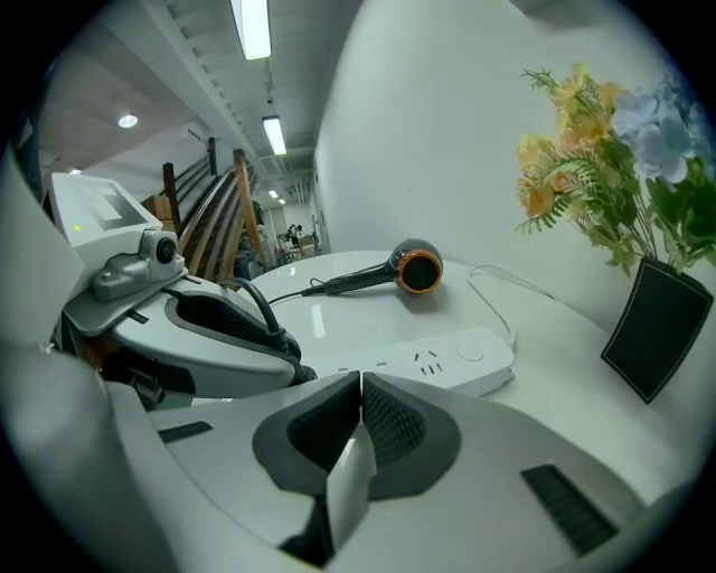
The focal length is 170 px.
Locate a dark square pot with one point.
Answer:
(655,326)

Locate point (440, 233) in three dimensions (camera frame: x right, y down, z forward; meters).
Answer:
(0.249, -0.176, 0.487)

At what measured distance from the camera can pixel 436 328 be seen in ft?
0.694

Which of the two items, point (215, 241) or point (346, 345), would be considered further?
point (215, 241)

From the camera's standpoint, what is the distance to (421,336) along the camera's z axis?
0.204 m

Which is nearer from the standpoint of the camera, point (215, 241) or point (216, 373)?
point (216, 373)

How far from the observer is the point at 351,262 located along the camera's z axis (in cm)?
57.0

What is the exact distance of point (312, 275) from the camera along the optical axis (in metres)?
0.495

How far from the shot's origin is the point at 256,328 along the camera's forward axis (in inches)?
4.06

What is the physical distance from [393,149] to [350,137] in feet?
2.318

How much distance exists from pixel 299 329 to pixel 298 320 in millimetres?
27

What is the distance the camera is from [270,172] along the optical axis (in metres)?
3.545

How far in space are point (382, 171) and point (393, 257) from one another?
703 millimetres

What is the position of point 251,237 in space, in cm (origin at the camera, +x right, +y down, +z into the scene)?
(-208.8, -98.6, 282.2)

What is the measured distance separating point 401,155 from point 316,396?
2.531 ft

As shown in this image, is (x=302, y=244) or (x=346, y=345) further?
(x=302, y=244)

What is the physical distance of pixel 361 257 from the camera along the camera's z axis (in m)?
0.615

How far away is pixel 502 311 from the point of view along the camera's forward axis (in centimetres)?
21.1
